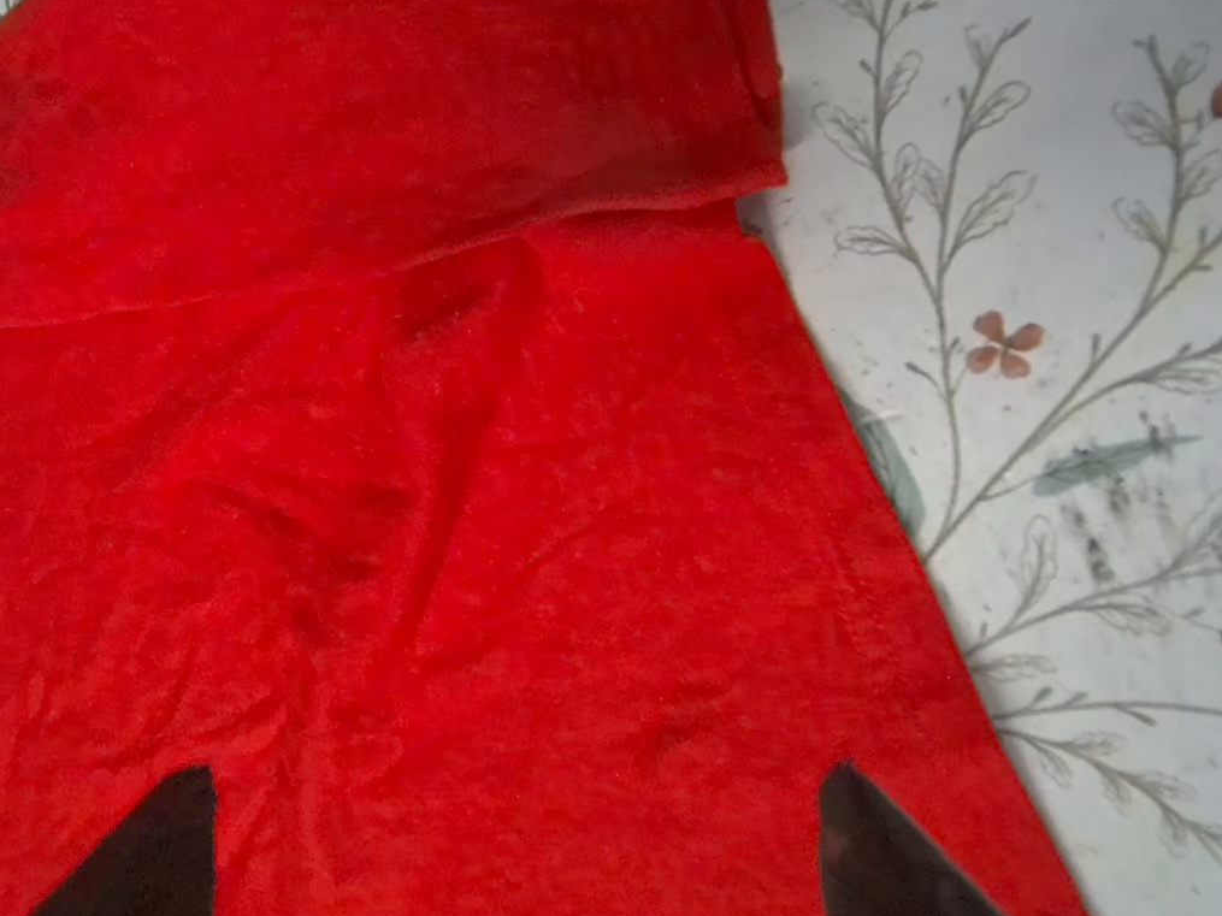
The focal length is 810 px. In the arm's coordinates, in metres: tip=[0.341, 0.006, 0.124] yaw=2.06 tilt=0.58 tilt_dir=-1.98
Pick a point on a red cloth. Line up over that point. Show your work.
Red cloth: at (241, 399)
Going straight down, the gripper lands at: (679, 562)
Offset right in the image: about -0.131 m
Offset up in the image: about 0.035 m
Image right, in the arm's axes = (cos(yaw), sin(yaw)) = (cos(2.06), sin(2.06)) = (-0.470, 0.883)
Image up, in the arm's axes = (-sin(yaw), cos(yaw)) = (-0.883, -0.470)
Move = offset right * image right + offset up * image up = -0.131 * (-0.470, 0.883) + 0.035 * (-0.883, -0.470) = (0.031, -0.132) m
Goal = tip + move = (0.341, 0.006) + (0.031, -0.132) = (0.372, -0.126) m
Distance to move = sqrt(0.031^2 + (-0.132)^2) = 0.136 m
Lined up to begin with (within 0.02 m)? 0.136 >= 0.02, so no
